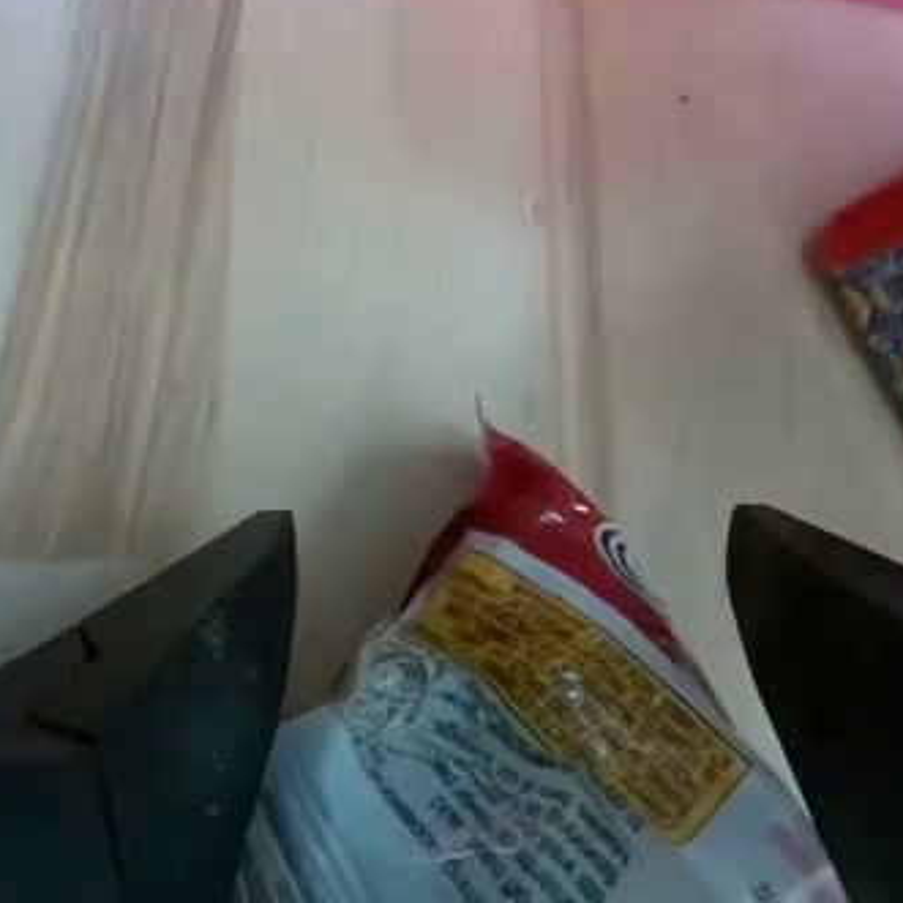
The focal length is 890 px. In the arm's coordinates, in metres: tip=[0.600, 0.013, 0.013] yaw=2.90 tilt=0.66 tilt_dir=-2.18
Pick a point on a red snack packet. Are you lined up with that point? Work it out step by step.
Red snack packet: pixel (519, 699)
Going straight down, the gripper lands at: (535, 558)
Offset right in the image ≈ -0.010 m
Offset up in the image ≈ -0.015 m
Image right, in the arm's axes = (cos(yaw), sin(yaw)) = (cos(2.90), sin(2.90)) = (-0.971, 0.239)
Image up, in the arm's axes = (-sin(yaw), cos(yaw)) = (-0.239, -0.971)
Move = offset right × image right + offset up × image up = -0.010 × (-0.971, 0.239) + (-0.015) × (-0.239, -0.971) = (0.013, 0.012) m
Goal = tip + move = (0.600, 0.013) + (0.013, 0.012) = (0.613, 0.025) m
Length of the move = √(0.013² + 0.012²) = 0.018 m
Lined up (within 0.02 m)? 0.018 < 0.02, so yes
